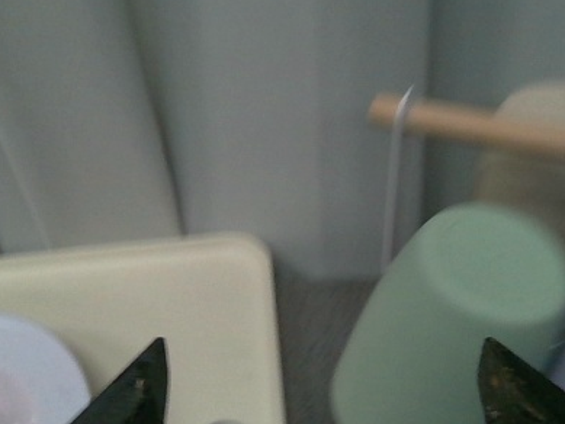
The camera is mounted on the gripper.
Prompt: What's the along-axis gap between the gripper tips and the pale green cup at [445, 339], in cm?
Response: 7

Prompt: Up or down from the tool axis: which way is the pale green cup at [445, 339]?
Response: down

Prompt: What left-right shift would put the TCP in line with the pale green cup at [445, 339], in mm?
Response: right by 50

